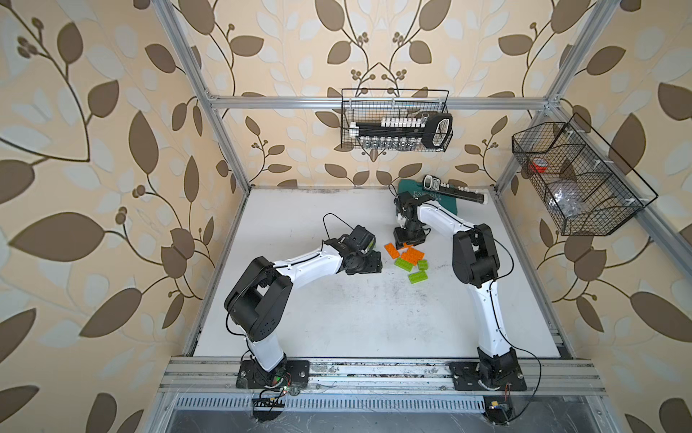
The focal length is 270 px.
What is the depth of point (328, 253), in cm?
61.5
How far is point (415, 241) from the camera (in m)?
0.939
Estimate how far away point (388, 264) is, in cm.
98.8
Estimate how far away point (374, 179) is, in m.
1.234
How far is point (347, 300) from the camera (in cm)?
90.3
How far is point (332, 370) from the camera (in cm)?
76.8
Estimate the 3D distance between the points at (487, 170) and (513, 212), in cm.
21.7
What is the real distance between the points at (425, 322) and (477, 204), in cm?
54.1
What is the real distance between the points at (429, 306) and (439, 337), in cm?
10.1
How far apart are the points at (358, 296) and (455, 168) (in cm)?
70.4
